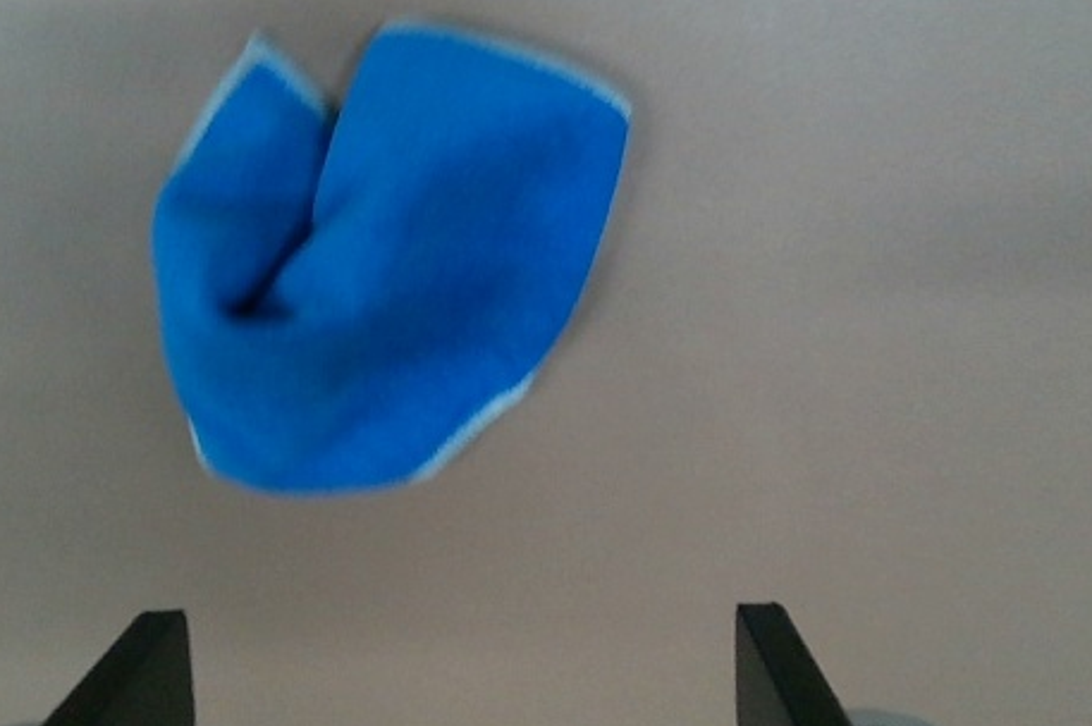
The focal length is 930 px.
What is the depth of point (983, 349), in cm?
35.7
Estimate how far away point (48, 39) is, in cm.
32.7
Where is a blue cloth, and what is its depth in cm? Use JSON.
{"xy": [371, 266], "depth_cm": 27.6}
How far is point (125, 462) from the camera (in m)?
0.387
